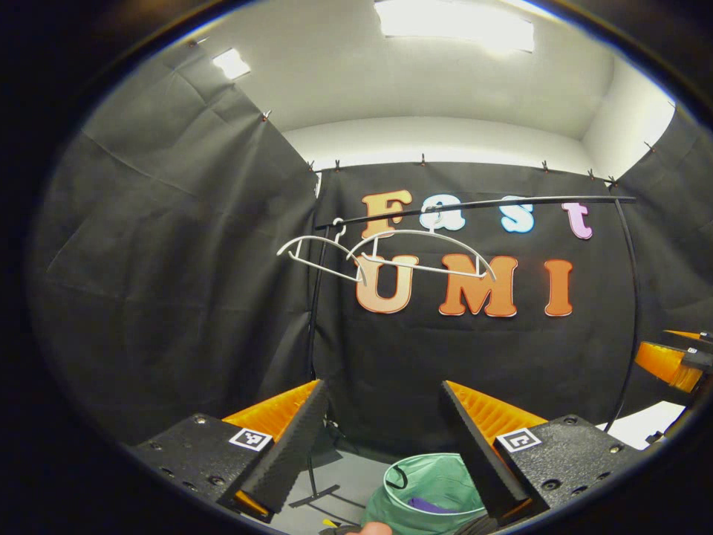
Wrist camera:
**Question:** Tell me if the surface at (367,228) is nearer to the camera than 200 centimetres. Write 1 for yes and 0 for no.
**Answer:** 1

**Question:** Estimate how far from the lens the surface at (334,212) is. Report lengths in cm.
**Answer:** Approximately 138.5 centimetres.

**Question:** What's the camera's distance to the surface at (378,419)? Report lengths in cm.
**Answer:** Approximately 94.3 centimetres.

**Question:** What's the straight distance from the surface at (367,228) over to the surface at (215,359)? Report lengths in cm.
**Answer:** Approximately 101.5 centimetres.

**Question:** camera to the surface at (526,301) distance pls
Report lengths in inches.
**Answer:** Approximately 33.6 inches.

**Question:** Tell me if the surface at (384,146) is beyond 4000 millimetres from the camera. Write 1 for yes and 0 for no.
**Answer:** 0

